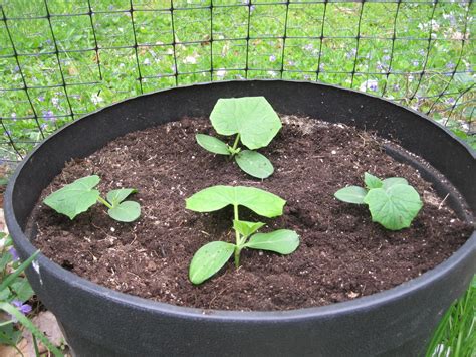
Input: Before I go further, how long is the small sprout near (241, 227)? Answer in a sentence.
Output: The span of the small sprout near (241, 227) along its longest direction is 9.0 cm.
